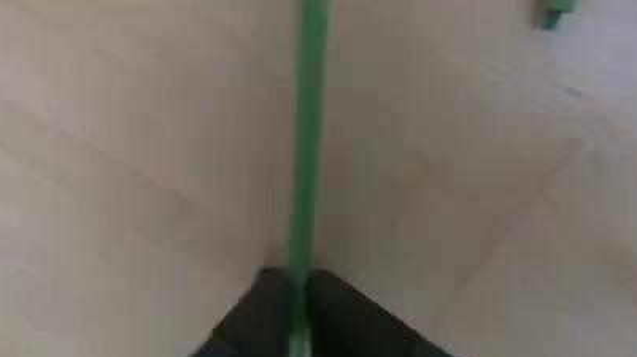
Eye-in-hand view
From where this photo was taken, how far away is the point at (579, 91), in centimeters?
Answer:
9.2 centimeters
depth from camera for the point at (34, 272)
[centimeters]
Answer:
9.7 centimeters
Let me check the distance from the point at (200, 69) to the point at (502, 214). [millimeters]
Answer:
60 millimeters
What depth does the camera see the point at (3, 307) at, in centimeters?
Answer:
9.9 centimeters
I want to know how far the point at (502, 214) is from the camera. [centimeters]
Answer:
9.8 centimeters
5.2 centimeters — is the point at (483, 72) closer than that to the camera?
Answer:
nope
